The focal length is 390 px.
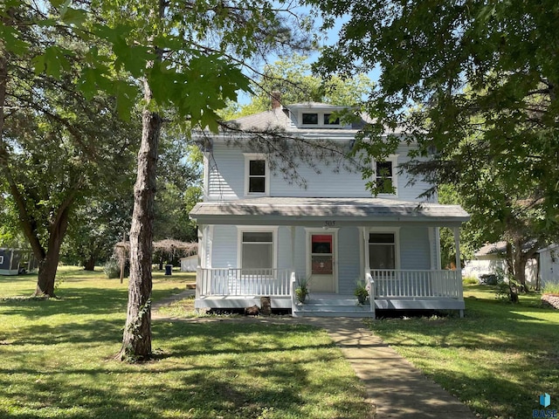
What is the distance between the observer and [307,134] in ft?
48.0

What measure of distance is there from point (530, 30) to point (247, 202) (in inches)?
423

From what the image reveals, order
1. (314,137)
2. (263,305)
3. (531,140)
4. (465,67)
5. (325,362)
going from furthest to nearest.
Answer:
(314,137)
(263,305)
(325,362)
(465,67)
(531,140)

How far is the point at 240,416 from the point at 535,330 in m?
8.94

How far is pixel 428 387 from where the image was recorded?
5.45 meters

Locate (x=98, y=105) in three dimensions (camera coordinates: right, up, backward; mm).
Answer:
(-4687, 2699, -10102)

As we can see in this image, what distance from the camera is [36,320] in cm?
1078

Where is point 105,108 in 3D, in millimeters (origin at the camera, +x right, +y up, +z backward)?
(-4625, 2678, -10367)

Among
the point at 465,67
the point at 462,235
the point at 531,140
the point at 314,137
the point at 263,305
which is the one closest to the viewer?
the point at 531,140

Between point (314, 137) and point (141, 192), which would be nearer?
point (141, 192)

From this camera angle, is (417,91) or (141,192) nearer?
(417,91)

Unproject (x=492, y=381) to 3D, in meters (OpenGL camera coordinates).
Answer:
(3.11, -2.52, -5.71)

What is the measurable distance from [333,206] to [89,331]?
7872mm

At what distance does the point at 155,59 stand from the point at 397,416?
14.3 ft

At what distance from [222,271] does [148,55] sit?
38.4 ft

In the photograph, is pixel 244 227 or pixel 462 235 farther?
pixel 462 235

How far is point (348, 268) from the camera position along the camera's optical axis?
14.3m

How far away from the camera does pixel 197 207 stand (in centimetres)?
1287

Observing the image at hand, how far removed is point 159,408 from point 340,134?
39.3ft

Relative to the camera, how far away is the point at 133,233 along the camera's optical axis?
6.95 meters

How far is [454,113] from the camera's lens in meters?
5.26

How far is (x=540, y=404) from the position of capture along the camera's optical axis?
4832 mm

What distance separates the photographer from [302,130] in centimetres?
1526
